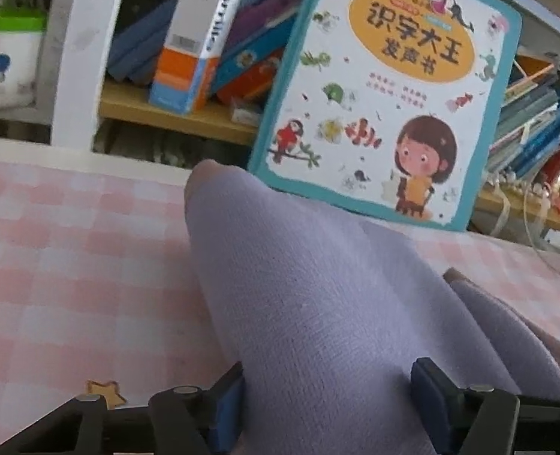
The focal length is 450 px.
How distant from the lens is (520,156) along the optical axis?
57.9 centimetres

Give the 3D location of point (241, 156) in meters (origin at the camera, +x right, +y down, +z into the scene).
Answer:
(-0.038, -0.071, 0.440)

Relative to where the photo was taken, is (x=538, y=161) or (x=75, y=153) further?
(x=538, y=161)

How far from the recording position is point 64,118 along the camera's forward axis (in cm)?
36.4

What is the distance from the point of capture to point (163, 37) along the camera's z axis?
1.375 feet

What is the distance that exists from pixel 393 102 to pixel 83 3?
0.996 ft

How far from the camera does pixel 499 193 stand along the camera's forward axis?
20.88 inches

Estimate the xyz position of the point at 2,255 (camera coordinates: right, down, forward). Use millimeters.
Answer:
(-169, 13, 233)

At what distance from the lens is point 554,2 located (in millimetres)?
441

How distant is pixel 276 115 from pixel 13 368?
0.307 m

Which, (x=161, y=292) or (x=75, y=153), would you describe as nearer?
(x=161, y=292)

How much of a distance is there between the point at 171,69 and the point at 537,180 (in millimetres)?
542

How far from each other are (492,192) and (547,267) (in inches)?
4.77

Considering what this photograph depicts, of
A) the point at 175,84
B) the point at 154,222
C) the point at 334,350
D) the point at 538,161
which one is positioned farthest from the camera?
the point at 538,161

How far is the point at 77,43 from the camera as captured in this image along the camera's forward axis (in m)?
0.331

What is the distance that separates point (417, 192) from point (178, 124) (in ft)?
0.806

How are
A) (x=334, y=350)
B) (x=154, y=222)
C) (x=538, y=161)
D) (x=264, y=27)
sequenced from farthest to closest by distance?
(x=538, y=161)
(x=264, y=27)
(x=154, y=222)
(x=334, y=350)

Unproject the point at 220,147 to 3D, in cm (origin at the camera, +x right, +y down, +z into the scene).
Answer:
(-6.1, -8.0, 44.4)

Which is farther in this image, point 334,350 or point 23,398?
point 23,398

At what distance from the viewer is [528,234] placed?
526 millimetres

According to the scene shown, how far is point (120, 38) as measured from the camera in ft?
1.364

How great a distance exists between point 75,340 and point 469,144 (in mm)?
416

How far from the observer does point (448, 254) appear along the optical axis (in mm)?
416
